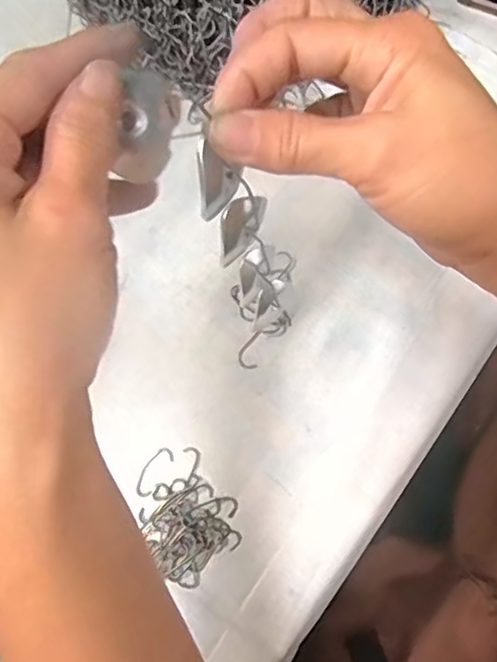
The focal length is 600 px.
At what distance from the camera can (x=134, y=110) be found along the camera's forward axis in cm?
20.4

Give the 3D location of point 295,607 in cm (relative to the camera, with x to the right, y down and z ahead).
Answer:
(2.9, 16.6, 35.4)

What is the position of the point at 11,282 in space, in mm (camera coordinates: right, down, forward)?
(-59, -12, 158)

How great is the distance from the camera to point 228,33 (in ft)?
1.373

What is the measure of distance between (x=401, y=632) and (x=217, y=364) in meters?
0.240

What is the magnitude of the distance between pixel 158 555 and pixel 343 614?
0.177 metres

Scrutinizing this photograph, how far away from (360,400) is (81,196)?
10.07 inches

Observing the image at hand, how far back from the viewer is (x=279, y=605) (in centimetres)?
35.5

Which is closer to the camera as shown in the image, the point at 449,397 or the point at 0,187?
the point at 0,187

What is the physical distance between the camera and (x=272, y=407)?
0.388 metres

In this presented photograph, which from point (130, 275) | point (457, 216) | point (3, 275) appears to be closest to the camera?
point (3, 275)

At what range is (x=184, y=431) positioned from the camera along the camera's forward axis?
391mm

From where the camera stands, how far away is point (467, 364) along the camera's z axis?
375 millimetres

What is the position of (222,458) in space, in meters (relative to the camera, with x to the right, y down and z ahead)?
(-0.016, 0.082, 0.383)

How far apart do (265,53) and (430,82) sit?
0.053 meters

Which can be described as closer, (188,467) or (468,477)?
(188,467)

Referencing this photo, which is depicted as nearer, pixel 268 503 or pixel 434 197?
pixel 434 197

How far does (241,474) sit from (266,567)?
5.7 cm

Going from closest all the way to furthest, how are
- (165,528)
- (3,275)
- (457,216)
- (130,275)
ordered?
(3,275), (457,216), (165,528), (130,275)

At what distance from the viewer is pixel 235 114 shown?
193 millimetres

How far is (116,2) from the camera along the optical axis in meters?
0.424

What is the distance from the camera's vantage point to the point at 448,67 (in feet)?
0.588

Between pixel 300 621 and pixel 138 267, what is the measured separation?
0.253 metres
